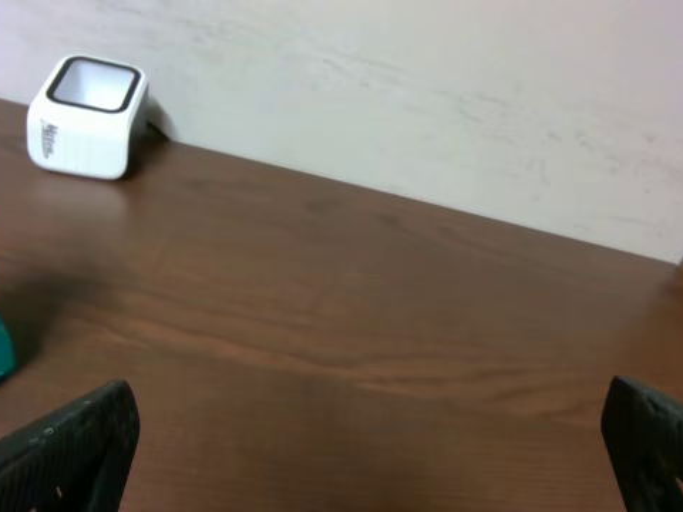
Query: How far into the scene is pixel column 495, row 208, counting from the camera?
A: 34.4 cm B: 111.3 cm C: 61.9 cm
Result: C
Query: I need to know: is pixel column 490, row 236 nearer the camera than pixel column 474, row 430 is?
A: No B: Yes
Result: A
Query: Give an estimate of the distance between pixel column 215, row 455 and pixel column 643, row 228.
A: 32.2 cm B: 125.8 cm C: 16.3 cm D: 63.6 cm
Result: D
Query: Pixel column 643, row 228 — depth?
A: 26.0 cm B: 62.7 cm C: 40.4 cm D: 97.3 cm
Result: B
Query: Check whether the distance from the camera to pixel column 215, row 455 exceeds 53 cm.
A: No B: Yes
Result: A
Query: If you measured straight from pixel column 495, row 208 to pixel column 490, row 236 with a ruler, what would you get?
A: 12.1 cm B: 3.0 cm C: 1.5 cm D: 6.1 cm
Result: D
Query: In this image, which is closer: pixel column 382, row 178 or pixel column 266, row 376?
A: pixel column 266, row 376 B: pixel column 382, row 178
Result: A
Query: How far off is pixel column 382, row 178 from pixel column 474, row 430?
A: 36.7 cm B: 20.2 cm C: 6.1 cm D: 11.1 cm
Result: A
